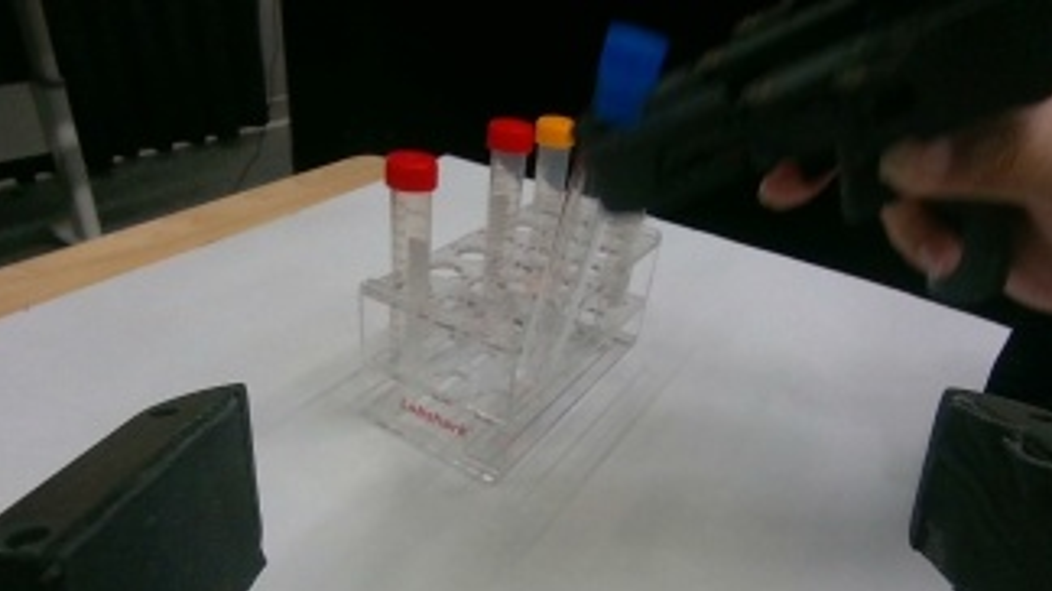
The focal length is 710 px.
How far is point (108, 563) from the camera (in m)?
0.063
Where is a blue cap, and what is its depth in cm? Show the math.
Pixel: (628, 69)
Endpoints: (599, 68), (653, 83)
Size in pixels = √((653 - 599)² + (83 - 68)²) = 56 px
Real size ≈ 1.4 cm
Depth = focal length × real size / size in pixels = 710 × 1.4 / 56 = 17.7 cm
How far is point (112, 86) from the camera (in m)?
2.048
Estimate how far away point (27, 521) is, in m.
0.060
